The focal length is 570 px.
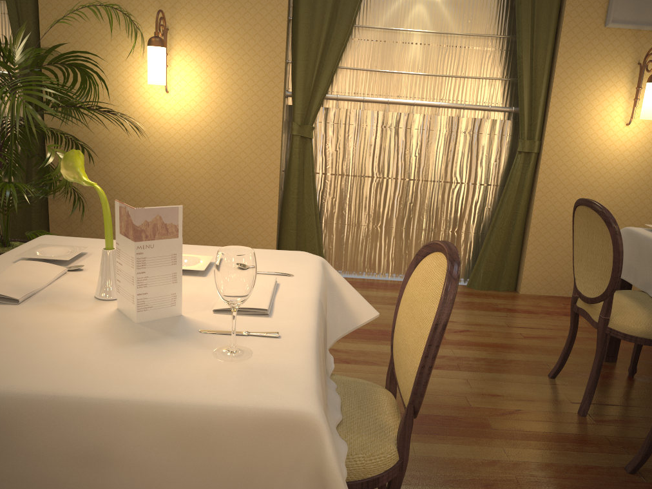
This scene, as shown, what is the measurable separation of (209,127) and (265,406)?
3234 millimetres

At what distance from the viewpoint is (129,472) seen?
40.6 inches

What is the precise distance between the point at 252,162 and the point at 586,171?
7.78 feet

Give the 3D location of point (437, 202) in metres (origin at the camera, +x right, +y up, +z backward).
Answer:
(0.84, 0.32, -4.31)

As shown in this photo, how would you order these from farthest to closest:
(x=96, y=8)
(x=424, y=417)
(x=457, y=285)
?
(x=96, y=8) → (x=424, y=417) → (x=457, y=285)

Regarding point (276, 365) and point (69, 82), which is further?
point (69, 82)

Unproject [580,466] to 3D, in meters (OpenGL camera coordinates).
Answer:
(0.98, -0.85, -2.20)

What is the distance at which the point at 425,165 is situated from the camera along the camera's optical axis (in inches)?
167

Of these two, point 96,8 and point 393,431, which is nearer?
point 393,431

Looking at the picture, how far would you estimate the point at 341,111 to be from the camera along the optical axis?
13.6ft

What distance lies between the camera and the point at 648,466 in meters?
2.23

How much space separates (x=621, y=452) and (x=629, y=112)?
2.59 m

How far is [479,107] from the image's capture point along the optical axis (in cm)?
412

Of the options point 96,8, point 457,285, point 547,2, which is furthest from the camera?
point 547,2

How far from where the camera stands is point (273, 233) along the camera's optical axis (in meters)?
4.17

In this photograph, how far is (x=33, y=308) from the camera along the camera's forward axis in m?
1.38

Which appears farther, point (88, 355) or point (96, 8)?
point (96, 8)

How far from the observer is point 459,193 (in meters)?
4.29

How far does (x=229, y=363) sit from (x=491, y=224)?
11.1 ft

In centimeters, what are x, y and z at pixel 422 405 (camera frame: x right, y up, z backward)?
(43, -72, -256)

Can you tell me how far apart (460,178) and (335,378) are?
113 inches

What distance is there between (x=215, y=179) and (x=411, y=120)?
58.1 inches

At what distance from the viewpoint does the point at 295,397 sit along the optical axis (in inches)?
41.5
